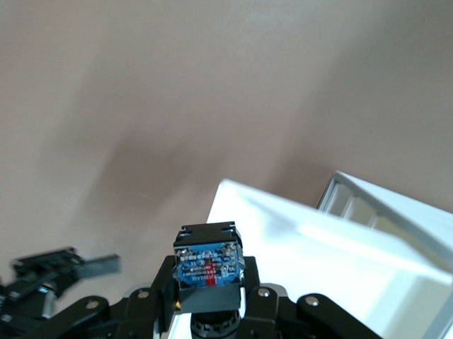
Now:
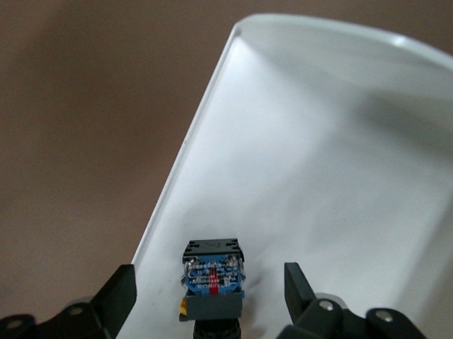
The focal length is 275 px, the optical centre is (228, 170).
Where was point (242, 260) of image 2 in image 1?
moved
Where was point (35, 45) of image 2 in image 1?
[68, 121]
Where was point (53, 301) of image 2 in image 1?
hidden
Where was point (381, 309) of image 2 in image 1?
on the gripper
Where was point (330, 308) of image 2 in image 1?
on the gripper
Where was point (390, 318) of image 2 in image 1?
on the gripper
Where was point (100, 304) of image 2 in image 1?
on the gripper
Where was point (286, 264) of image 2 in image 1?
on the gripper
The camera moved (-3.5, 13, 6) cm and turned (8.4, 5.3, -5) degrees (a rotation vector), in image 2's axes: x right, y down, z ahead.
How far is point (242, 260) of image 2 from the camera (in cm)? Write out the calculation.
Same point in image 1: it moved, so can't triangulate
Estimated depth ≈ 20.5 cm
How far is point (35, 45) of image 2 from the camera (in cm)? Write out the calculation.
Same point in image 1: (68, 121)
Lens distortion: small
Without the rotation = (68, 121) rotated by (-8.4, -5.3, 5) degrees = (39, 145)
Parallax in y = 145 - 45 = 100 px
Pixels from centre = 145 - 170 = -25 px
Depth = (focal length * move down - pixels from centre * move ahead) / parallax = (275 * 13 - (-25) * 6) / 100 = (3575 - (-150)) / 100 = 3725 / 100 = 37.2 cm
